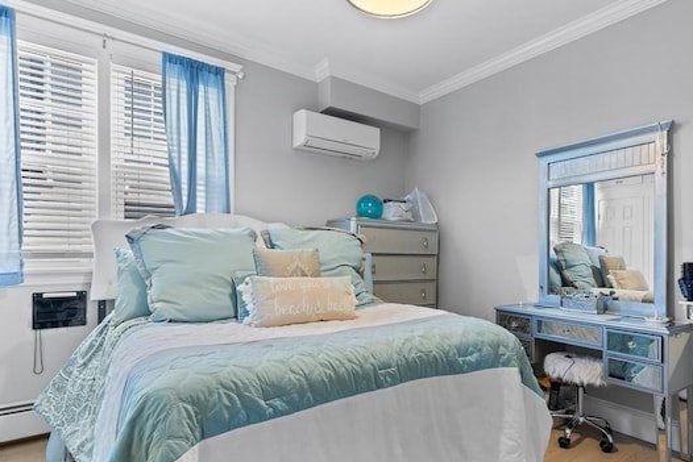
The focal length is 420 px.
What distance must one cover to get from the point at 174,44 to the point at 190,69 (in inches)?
7.8

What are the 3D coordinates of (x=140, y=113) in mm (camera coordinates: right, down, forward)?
(-1326, -756, 2893)

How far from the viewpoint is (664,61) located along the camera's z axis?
2.33 m

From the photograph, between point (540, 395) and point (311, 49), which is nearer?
point (540, 395)

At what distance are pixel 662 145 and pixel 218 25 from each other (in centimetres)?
286

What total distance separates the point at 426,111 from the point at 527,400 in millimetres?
2892

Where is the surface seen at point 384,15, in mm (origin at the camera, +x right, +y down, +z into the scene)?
(165, -916, 1836)

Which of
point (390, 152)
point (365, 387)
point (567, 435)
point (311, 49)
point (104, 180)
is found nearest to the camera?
point (365, 387)

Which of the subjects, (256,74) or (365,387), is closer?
(365,387)

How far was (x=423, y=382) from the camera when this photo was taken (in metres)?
1.47

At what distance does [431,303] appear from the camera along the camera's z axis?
362 centimetres

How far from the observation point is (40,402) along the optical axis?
2.06 metres

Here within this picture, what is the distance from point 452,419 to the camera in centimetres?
152

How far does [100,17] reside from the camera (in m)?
2.74

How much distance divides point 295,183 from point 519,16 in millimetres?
1960

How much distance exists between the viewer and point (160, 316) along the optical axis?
1923 millimetres

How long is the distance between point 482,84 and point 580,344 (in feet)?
7.04

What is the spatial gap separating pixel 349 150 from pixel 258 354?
248 centimetres

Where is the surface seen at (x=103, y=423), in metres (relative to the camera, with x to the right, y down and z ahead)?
(-0.75, 0.60, 1.35)

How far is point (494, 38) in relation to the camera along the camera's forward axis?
9.68 feet

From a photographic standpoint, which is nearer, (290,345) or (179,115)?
(290,345)

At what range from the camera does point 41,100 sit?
2587 millimetres

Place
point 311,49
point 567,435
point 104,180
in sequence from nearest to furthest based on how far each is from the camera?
point 567,435, point 104,180, point 311,49
